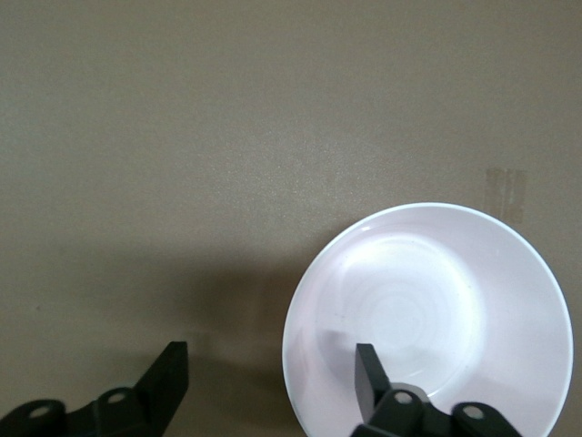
Need to know: does aligning with the white bowl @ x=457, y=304 require a leftward move of the jaws?
No.
Vertical offset of the white bowl w.r.t. gripper axis, gripper frame. Answer in cm.
up: 1.7
